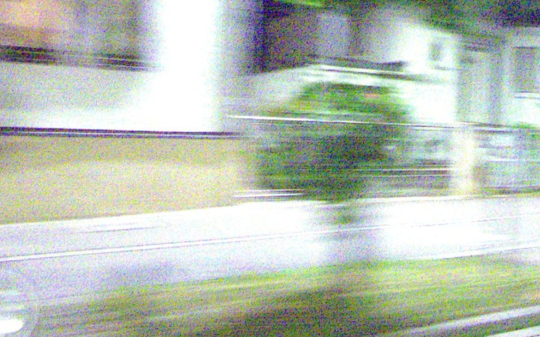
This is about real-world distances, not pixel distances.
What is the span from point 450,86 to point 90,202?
1240cm

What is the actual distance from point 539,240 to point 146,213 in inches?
191

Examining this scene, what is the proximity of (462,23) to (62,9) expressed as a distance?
16.4 feet

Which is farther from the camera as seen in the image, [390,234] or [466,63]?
[466,63]

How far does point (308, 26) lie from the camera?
21495mm

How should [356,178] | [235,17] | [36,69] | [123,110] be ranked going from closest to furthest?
[356,178] → [36,69] → [123,110] → [235,17]

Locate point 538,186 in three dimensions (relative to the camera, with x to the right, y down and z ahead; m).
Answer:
(5.22, 0.34, 12.31)

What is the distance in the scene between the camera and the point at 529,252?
712 cm

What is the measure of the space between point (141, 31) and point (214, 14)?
3.35ft

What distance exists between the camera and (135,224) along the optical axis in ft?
25.0

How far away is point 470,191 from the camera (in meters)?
11.2

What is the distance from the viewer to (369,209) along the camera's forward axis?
4964mm

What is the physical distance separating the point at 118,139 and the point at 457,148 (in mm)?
6219

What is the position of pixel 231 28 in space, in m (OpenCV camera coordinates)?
(-0.54, -1.91, 8.96)

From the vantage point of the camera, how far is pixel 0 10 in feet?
25.6

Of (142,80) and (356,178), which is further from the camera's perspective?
(142,80)

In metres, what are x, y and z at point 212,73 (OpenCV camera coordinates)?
(-0.80, -1.28, 8.93)

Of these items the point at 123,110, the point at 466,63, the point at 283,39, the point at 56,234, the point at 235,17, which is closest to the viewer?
the point at 56,234

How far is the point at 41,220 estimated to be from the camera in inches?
305

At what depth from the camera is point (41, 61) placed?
7.82 m

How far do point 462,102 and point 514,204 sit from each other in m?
8.85

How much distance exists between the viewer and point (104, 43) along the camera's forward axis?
332 inches

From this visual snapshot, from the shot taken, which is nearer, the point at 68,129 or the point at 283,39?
the point at 68,129
